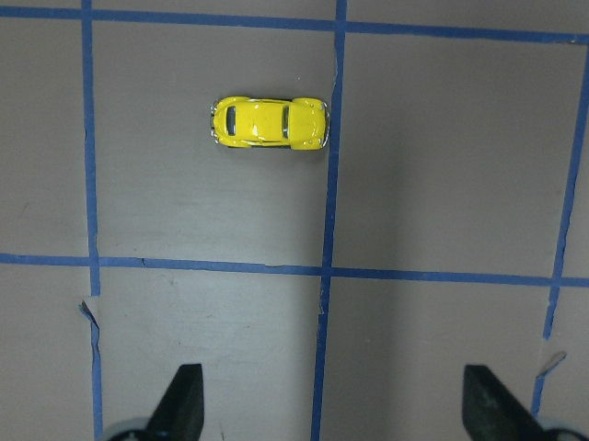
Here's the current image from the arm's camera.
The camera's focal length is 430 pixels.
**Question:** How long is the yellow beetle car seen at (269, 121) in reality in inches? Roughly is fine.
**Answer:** 4

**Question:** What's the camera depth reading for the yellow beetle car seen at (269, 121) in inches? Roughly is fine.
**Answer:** 15

